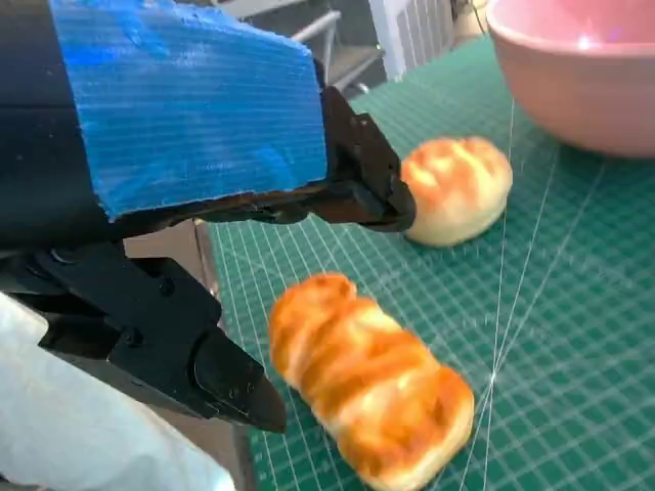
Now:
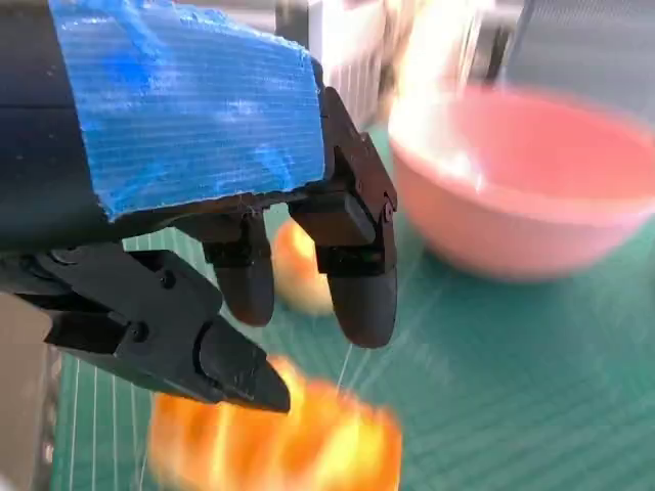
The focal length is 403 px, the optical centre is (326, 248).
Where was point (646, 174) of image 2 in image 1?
out of view
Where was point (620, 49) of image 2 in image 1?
out of view
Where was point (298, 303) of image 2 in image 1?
[431, 237]
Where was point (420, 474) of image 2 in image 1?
[624, 386]
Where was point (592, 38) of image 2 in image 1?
out of view
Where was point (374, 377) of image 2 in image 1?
[537, 295]
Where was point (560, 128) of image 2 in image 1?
out of view
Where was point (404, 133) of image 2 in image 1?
[505, 23]
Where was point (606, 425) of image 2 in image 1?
out of view
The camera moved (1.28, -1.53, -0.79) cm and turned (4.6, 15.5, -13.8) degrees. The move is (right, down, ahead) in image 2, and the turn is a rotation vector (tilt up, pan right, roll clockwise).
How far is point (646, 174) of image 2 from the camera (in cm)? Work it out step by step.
Match in image 1: out of view, so can't triangulate
Depth by eye ≈ 29.0 cm
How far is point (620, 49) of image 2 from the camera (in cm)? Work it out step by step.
Match in image 1: out of view, so can't triangulate
Depth by eye ≈ 92.3 cm
